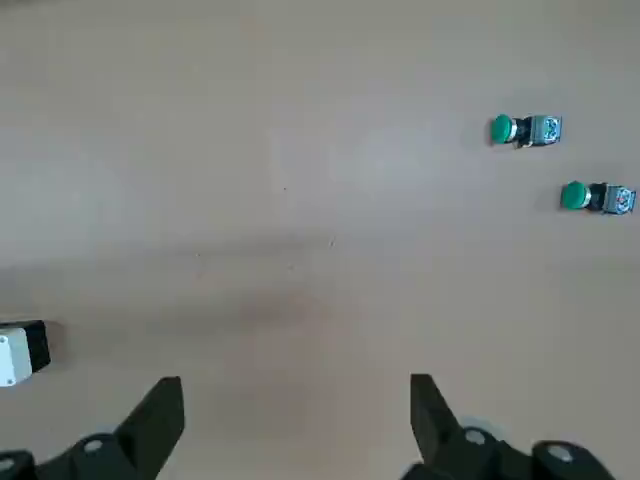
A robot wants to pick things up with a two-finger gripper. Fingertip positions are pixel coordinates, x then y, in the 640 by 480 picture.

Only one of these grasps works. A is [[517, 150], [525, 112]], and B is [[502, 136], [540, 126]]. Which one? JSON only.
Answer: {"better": "A", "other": "too_narrow"}

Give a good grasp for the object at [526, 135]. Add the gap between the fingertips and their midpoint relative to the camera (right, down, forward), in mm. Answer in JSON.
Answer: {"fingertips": [[522, 154], [527, 109]], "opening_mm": 59, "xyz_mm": [275, -148, 519]}

